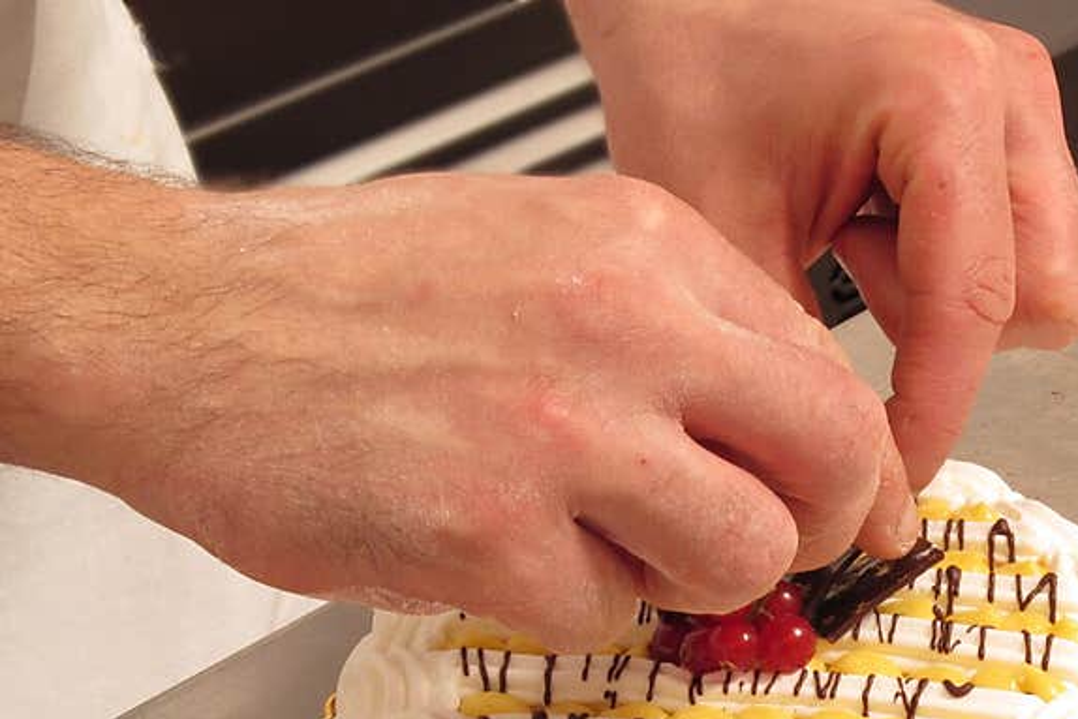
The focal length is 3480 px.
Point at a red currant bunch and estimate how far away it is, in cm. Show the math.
Pixel: (739, 635)
Opposite edges: (648, 646), (812, 627)
Apparent size = √((812 - 648)² + (646 - 627)²) = 165 px
Actual size ≈ 4.2 cm
Depth = focal length · actual size / apparent size = 3480 · 4.2 / 165 = 88.6 cm
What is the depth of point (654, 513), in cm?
79.7
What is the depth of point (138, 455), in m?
0.795
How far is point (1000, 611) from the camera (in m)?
0.916
